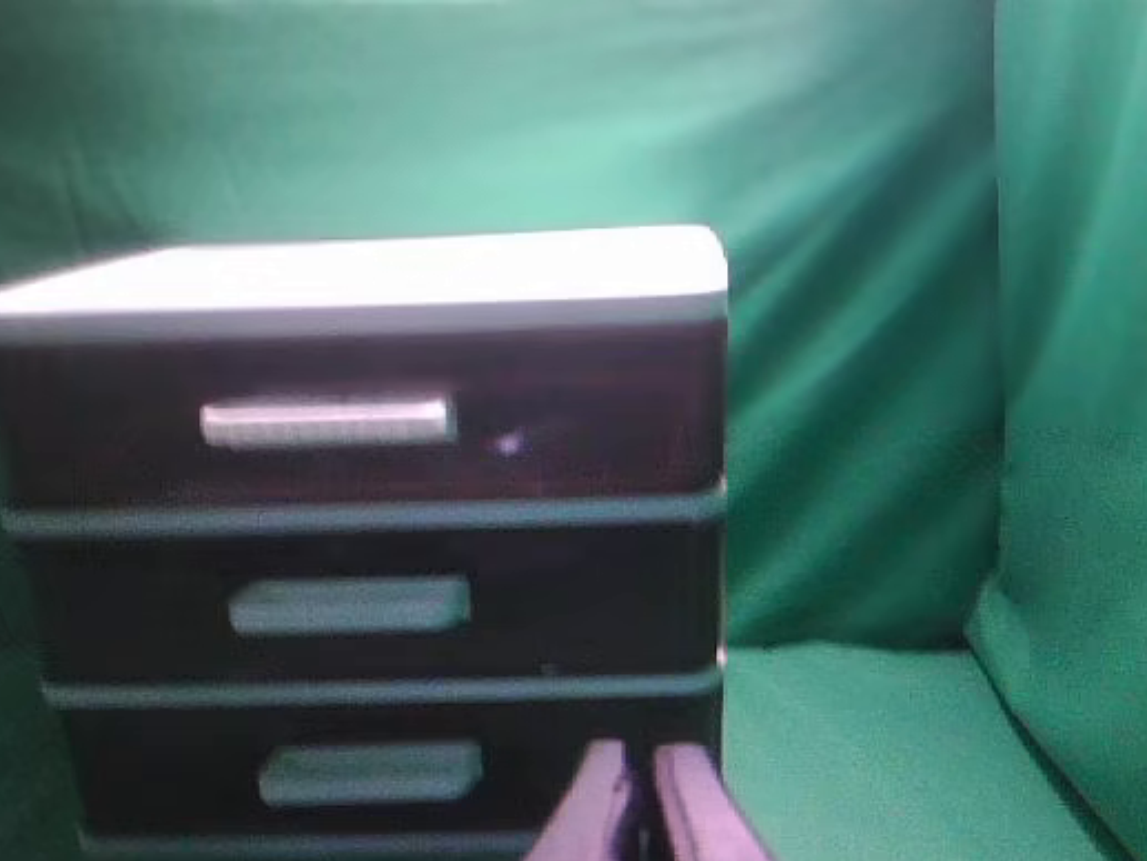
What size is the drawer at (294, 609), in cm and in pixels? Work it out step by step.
True size ≈ 31.2 cm
Edge pixels: (38, 616), (719, 598)
Size in the image = sqrt((719 - 38)^2 + (616 - 598)^2) = 681 px
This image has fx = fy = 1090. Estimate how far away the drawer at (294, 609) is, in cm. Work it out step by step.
Depth = focal length * true size / size in the image = 1090 * 31.2 / 681 = 49.9 cm
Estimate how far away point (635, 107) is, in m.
0.696
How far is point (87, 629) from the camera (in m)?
0.505
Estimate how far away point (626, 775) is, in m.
0.104
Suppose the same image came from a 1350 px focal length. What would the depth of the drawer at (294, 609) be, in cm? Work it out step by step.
Depth = focal length * true size / size in the image = 1350 * 31.2 / 681 = 61.9 cm
